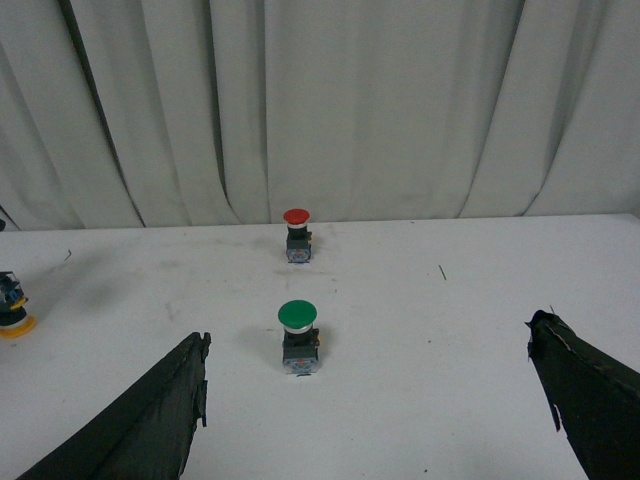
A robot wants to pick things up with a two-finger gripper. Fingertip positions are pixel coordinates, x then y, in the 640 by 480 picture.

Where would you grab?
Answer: [[270, 337], [326, 332]]

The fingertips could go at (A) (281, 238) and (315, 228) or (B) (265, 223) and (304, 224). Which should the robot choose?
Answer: A

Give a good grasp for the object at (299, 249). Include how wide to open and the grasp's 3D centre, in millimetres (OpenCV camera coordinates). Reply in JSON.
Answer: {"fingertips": [[277, 231], [318, 233]], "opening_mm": 62, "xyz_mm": [-34, -19, 593]}

